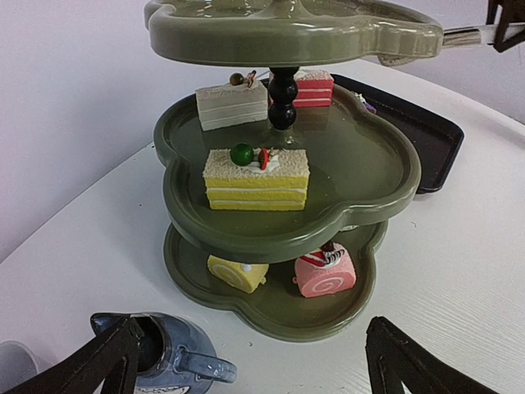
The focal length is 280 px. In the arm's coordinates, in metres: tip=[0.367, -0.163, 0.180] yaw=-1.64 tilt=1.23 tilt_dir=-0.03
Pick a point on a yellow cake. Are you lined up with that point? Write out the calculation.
Yellow cake: pixel (243, 277)
Spot straight below the gripper: (271, 385)
Offset right in the image: about -0.024 m
Offset up in the image: about 0.099 m
Image right, in the arm's axes = (cos(yaw), sin(yaw)) = (cos(-1.64), sin(-1.64)) = (-0.069, -0.998)
Image up, in the arm's axes = (-sin(yaw), cos(yaw)) = (0.998, -0.069)
Move = offset right * image right + offset up * image up = -0.024 * (-0.069, -0.998) + 0.099 * (0.998, -0.069) = (0.100, 0.017) m
Target = tip + move = (0.367, -0.163) + (0.100, 0.017) = (0.467, -0.146) m
Length of the move = sqrt(0.100^2 + 0.017^2) = 0.101 m
Lined up (within 0.02 m)? 0.101 >= 0.02, so no
